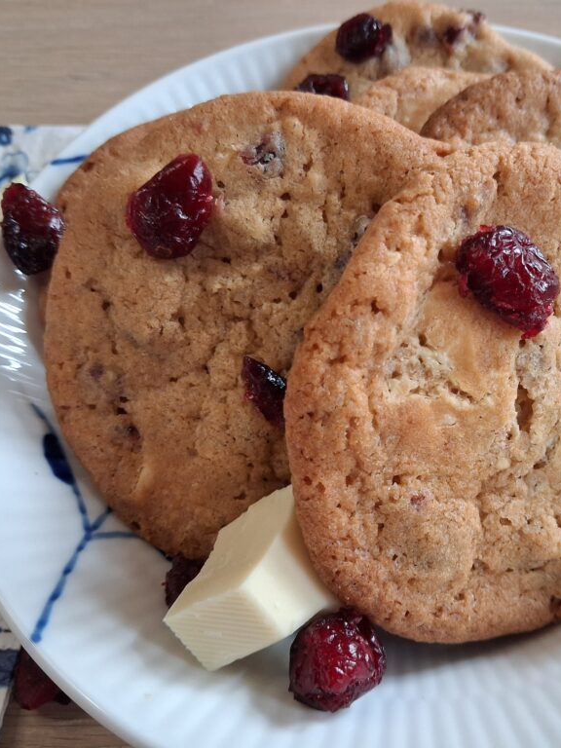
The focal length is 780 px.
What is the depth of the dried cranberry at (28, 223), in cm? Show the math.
Edges: (29, 186), (29, 276)
Physical size ≈ 1.9 cm
Apparent size = 276 − 186 = 90 px
Distance = focal length × physical size ÷ apparent size = 780 × 1.9 ÷ 90 = 16.5 cm
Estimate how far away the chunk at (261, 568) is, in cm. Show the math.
Edges: (168, 628), (302, 538)
Physical size ≈ 2.9 cm
Apparent size = √((302 − 168)² + (628 − 538)²) = 161 px
Distance = focal length × physical size ÷ apparent size = 780 × 2.9 ÷ 161 = 14.0 cm
